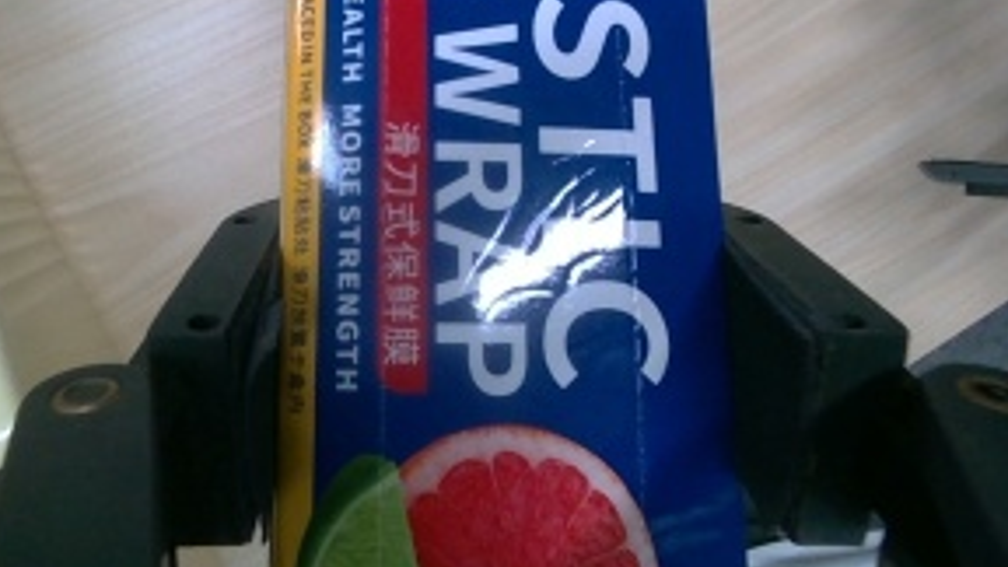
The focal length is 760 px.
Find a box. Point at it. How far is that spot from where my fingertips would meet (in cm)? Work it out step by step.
Where the fingertips would meet: pixel (478, 257), depth ≈ 11.4 cm
Box: pixel (509, 491), depth ≈ 8.1 cm
Ahead = object depth - fingertip depth = 8.1 - 11.4 = -3.3 cm
Right of the fingertips ≈ 0.1 cm
Down from the fingertips ≈ 2.3 cm
Total distance = √(ahead² + right² + down²) = √((-3.3)² + 0.1² + 2.3²) = 4.0 cm
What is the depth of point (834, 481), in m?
0.07
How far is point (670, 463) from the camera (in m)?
0.08
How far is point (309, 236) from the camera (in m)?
0.09
